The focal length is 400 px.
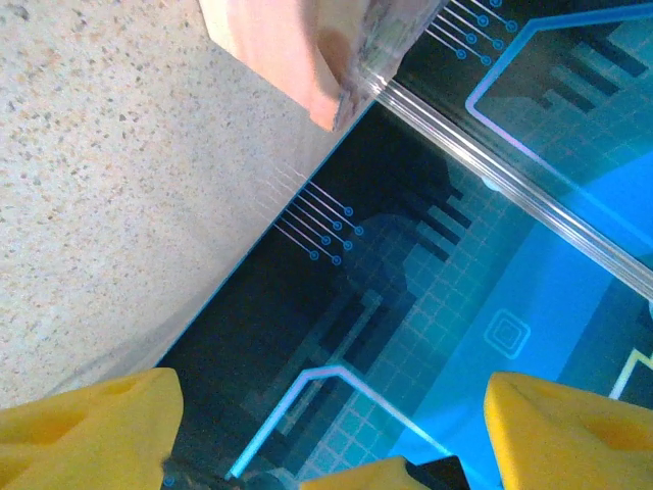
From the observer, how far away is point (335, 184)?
2.591 ft

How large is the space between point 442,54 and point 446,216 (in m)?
0.299

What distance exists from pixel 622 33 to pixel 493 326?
501 millimetres

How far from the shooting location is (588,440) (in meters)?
0.061

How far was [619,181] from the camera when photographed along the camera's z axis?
66.1cm

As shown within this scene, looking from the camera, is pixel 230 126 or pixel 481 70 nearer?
pixel 230 126

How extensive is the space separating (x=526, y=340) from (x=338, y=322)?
0.367 meters

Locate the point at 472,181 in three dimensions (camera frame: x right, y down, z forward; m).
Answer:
(0.303, -0.131, 0.820)

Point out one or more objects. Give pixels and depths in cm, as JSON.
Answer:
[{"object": "blue patterned wall", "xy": [531, 264], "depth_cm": 79.2}]

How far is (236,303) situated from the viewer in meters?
0.717

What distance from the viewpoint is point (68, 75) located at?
15.1 cm

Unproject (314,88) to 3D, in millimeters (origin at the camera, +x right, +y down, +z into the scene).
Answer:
(-5, -70, 178)

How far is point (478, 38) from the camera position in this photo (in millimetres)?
614

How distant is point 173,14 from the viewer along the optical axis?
0.178m

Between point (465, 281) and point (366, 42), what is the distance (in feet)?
2.268

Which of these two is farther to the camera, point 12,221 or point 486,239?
point 486,239

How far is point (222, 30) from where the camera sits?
0.630 ft
